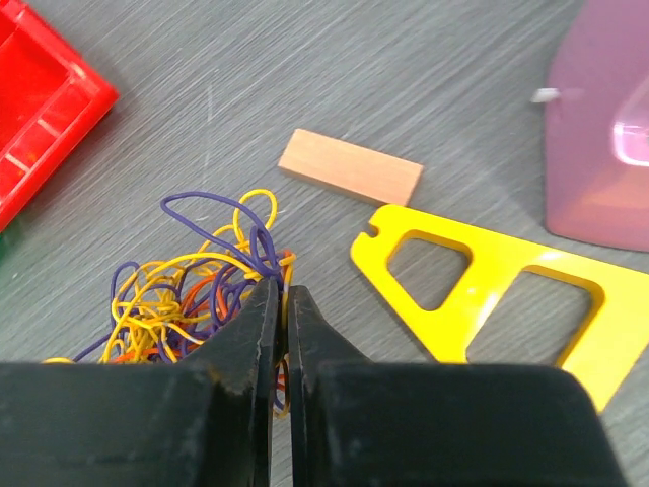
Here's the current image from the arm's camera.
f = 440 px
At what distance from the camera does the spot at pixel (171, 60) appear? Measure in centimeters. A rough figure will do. Depth: 30cm.
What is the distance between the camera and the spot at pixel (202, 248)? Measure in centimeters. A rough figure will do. Its depth is about 25cm.
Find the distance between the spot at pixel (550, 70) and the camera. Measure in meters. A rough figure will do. 0.24m or so.
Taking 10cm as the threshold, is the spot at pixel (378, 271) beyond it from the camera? Yep.
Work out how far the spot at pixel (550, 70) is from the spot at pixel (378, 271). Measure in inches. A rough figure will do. roughly 6in
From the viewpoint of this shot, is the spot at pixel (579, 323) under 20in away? Yep.
